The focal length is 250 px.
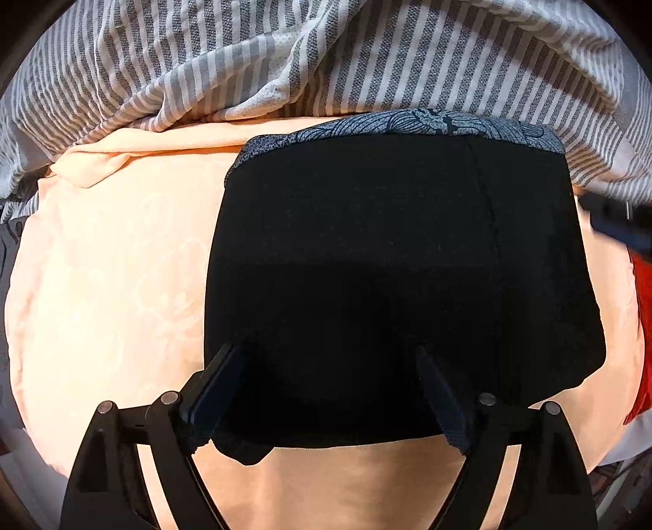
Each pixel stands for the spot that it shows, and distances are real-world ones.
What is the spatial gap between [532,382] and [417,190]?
0.115m

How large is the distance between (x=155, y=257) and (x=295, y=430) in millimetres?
163

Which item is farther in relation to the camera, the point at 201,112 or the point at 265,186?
the point at 201,112

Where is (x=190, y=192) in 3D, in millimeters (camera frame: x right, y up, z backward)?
(-117, 74, -181)

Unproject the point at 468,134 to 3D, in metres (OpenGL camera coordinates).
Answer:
(0.085, 0.090, -0.121)

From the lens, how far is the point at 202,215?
17.7cm

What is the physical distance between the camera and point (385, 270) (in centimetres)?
10.8

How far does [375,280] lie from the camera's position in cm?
10.8

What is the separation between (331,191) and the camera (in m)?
0.120

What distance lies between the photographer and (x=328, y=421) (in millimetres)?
97

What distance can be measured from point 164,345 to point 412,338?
0.546 ft

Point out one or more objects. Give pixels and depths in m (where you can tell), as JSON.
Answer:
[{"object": "folded black pants", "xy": [399, 277], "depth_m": 0.107}, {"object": "striped blanket", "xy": [326, 60]}]

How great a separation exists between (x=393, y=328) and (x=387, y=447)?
0.284 ft

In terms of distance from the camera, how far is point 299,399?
100 millimetres

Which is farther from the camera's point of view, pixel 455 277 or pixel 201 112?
pixel 201 112

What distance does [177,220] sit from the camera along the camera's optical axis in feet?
0.573

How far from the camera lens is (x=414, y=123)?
0.125 metres
